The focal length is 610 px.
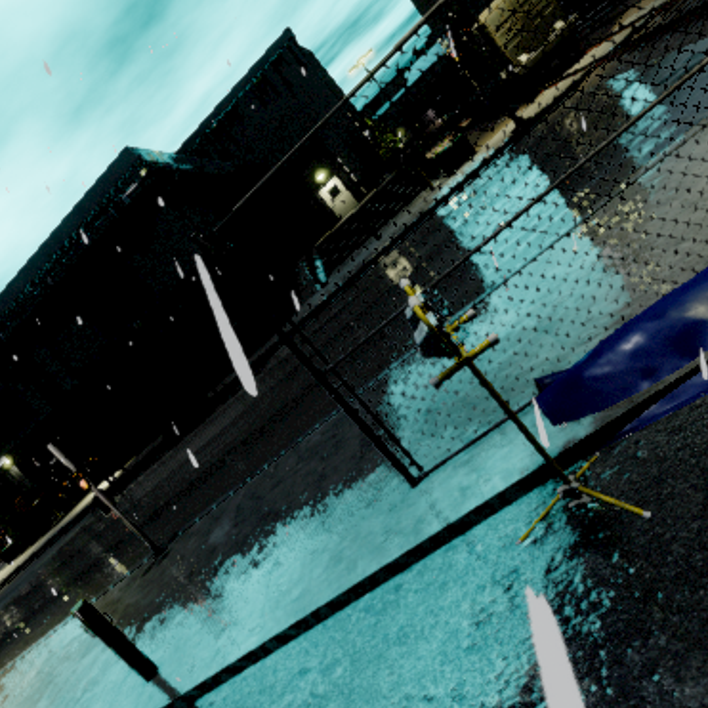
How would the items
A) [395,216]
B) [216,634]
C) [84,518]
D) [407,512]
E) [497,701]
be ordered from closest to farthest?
[497,701]
[407,512]
[216,634]
[84,518]
[395,216]

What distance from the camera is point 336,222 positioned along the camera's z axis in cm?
4291

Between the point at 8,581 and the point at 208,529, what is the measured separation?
86.1ft

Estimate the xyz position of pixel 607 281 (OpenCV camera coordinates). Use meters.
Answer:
(2.55, -0.68, 6.99)

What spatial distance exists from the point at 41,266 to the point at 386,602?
2910cm

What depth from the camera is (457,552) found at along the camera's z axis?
484 centimetres

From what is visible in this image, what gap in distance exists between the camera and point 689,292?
16.5ft

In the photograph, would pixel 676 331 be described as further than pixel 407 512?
No

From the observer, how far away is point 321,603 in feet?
17.1

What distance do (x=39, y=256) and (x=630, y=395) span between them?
29761mm

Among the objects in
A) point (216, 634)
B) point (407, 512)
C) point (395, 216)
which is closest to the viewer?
point (407, 512)

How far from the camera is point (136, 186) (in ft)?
89.9

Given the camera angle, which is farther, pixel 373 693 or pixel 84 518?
pixel 84 518

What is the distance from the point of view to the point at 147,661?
20.5 feet

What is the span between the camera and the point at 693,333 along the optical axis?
15.9 feet

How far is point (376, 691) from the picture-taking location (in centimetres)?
403

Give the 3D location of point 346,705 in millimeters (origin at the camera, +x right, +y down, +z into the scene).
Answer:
(-53, 2504, 4108)

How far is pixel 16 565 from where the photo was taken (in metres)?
30.1

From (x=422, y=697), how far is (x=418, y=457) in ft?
9.64

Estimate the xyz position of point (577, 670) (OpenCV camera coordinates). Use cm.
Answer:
(116, 168, 325)

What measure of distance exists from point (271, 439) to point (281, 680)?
8279 mm

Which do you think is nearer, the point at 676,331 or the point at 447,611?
the point at 447,611

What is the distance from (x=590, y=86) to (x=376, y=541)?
66.8 ft
